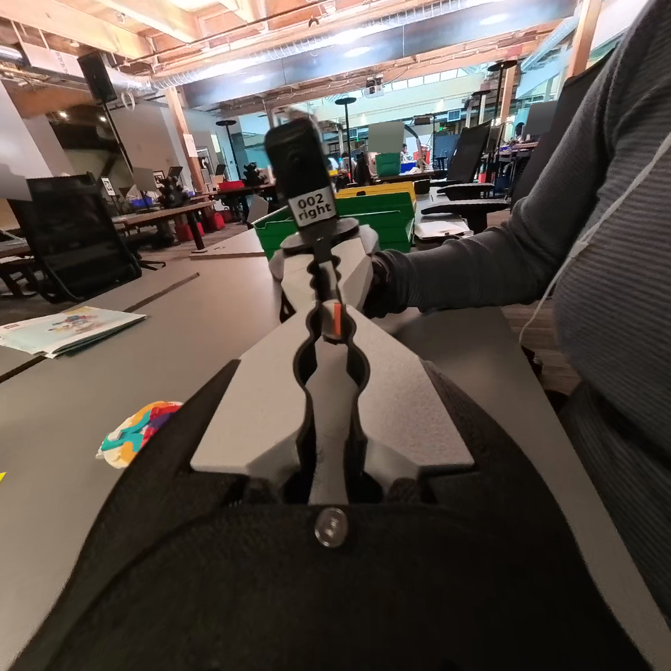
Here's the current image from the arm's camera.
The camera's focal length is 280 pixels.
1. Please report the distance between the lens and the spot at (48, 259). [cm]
158.5 centimetres.
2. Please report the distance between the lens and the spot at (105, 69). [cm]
237.2 centimetres.
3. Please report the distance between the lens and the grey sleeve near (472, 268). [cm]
33.4 centimetres.
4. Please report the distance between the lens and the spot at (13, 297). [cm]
331.3 centimetres.
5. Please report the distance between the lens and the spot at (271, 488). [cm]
6.0 centimetres.
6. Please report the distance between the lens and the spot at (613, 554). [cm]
13.5 centimetres.
